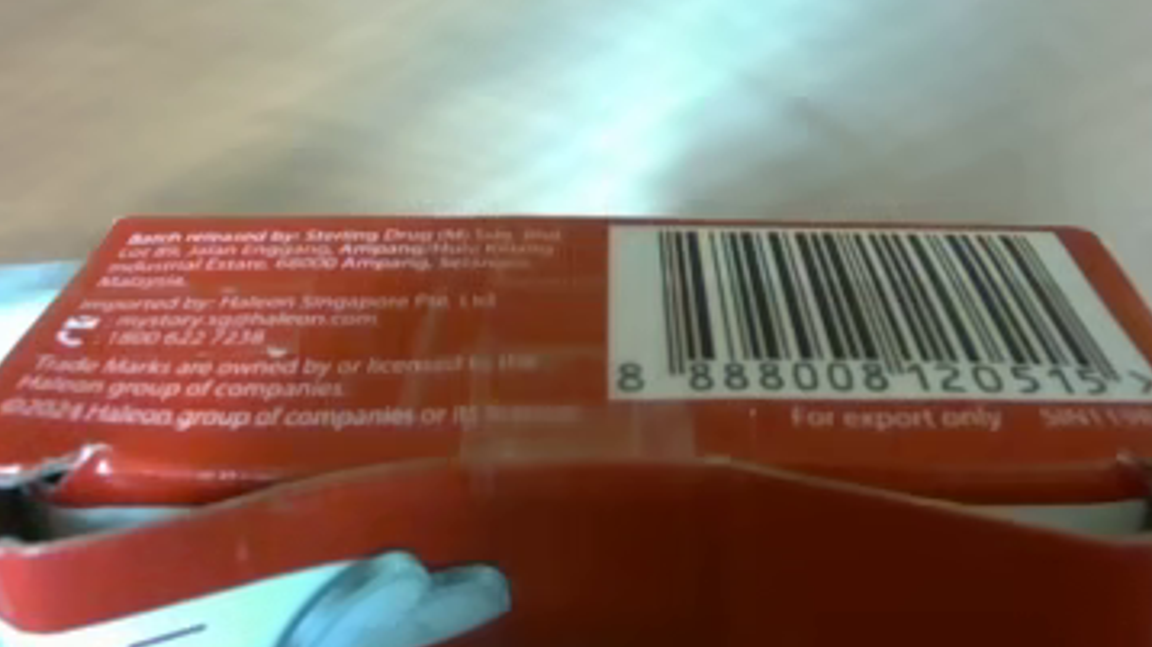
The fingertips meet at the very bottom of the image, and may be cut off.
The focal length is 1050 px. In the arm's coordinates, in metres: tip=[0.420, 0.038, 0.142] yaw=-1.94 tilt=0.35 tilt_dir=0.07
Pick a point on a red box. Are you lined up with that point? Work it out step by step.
Red box: pixel (506, 526)
Spot straight below the gripper: (590, 643)
Error right in the picture ~ 0.000 m
Error up in the picture ~ 0.024 m
Picture right, in the arm's axes = (cos(yaw), sin(yaw)) = (cos(-1.94), sin(-1.94)) = (-0.361, -0.933)
Picture up, in the arm's axes = (-sin(yaw), cos(yaw)) = (0.933, -0.361)
Move = error right * picture right + error up * picture up = 0.000 * (-0.361, -0.933) + 0.024 * (0.933, -0.361) = (0.022, -0.009) m
Target = tip + move = (0.420, 0.038) + (0.022, -0.009) = (0.442, 0.029) m
Length of the move = sqrt(0.022**2 + (-0.009)**2) = 0.024 m
Lined up (within 0.02 m)? 0.024 >= 0.02, so no
